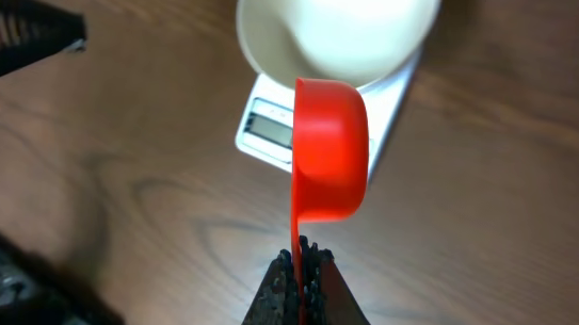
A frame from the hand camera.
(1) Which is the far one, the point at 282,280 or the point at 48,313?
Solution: The point at 48,313
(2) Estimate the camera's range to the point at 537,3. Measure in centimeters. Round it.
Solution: 32 cm
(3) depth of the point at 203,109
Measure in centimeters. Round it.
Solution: 43 cm
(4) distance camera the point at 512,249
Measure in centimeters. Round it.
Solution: 31 cm
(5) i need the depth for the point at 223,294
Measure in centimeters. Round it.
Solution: 40 cm
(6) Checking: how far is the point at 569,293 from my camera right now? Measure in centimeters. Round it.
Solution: 29 cm
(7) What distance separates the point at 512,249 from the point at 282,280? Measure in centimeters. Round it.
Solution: 31 cm
